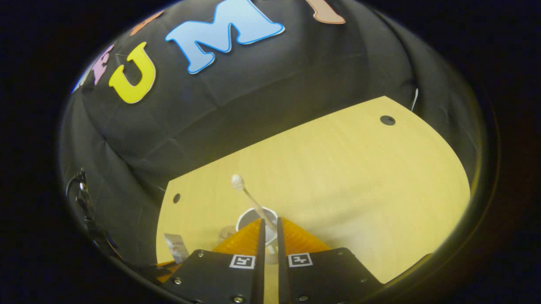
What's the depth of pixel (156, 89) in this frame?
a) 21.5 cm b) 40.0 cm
b) 40.0 cm
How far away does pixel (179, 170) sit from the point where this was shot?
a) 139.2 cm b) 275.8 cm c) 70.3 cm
c) 70.3 cm
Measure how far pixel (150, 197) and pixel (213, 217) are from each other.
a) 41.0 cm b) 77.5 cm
b) 77.5 cm
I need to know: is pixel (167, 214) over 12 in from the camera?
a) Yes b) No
a) Yes
